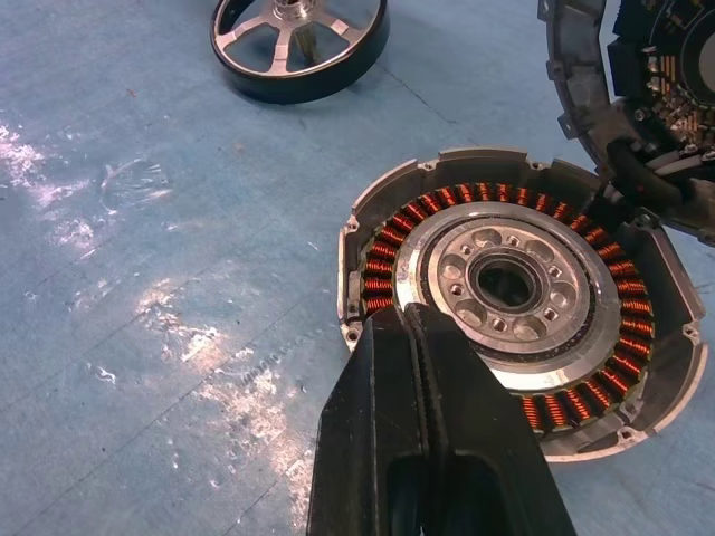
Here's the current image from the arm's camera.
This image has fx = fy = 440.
Let me know whether the housing @ column 515, row 290 is farther from the camera than 7 cm. Answer: yep
What's the range from the camera to the spot at pixel column 625, row 27, in cm? Number only. Answer: 11.2
Where along the depth axis is the spot at pixel column 123, row 39, counting from the camera, in cm? Number only. Answer: 22.5
From where this photo was taken, how far away is the spot at pixel column 577, row 229, in cm? Number only. Answer: 14.2
For this image, determine the depth of the spot at pixel column 496, row 54. (in cm) Number only. Answer: 24.0
How far away does the spot at pixel column 518, row 155 sit from the point where this was shot, in cm? Number only. Answer: 14.9
How much further away from here is the spot at pixel column 113, row 106 than the spot at pixel column 283, row 238, in cm? Number only. Answer: 3.1
I'm wondering how far the spot at pixel column 123, row 39 is from the housing @ column 515, row 290. (in cm) Number only. Answer: 22.9
